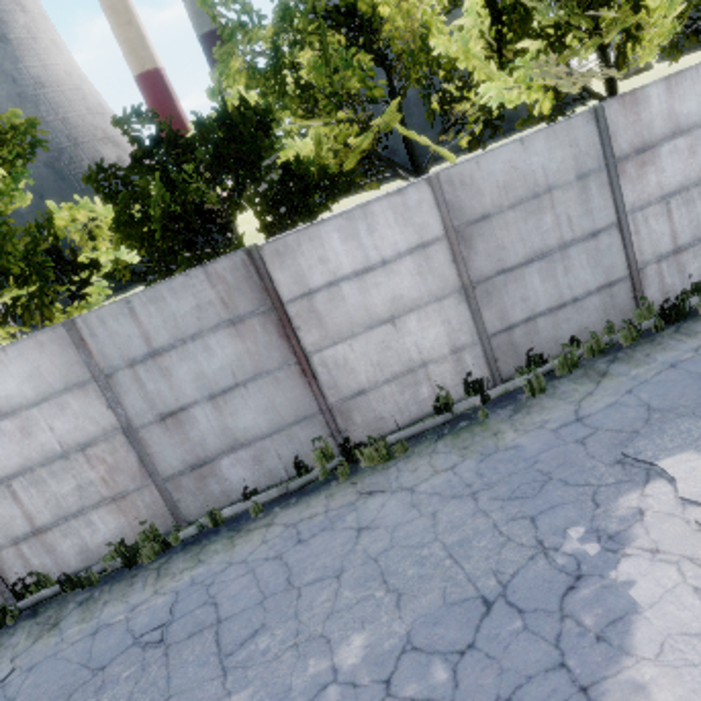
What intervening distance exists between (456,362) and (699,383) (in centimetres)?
380

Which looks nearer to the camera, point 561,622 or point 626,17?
point 561,622

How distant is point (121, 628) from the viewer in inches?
344

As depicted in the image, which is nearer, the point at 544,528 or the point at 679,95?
the point at 544,528

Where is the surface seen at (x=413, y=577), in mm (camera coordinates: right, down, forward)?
(735, 2587, 7223)

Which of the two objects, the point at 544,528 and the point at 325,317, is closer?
the point at 544,528

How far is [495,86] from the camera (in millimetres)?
13744

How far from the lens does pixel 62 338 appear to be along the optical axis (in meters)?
10.1

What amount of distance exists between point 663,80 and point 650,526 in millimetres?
7629

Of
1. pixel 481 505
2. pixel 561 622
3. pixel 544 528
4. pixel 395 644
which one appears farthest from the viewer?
pixel 481 505

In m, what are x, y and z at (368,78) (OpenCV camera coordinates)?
(0.55, -6.93, 17.37)

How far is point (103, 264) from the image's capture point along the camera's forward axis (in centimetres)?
1364

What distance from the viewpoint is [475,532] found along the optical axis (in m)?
7.55

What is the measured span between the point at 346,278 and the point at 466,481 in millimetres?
3641

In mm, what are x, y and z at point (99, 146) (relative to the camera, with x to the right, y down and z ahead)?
(-26219, -21314, 73334)

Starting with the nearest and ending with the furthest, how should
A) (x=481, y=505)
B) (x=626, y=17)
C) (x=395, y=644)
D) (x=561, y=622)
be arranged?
(x=561, y=622)
(x=395, y=644)
(x=481, y=505)
(x=626, y=17)

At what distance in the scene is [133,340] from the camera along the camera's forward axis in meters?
10.1

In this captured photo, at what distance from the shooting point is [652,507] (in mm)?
6671

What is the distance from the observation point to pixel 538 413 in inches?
381

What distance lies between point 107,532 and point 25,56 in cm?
7419

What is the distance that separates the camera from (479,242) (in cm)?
1050

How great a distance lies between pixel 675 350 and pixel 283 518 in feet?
21.6

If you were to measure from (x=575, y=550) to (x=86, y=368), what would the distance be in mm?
7504
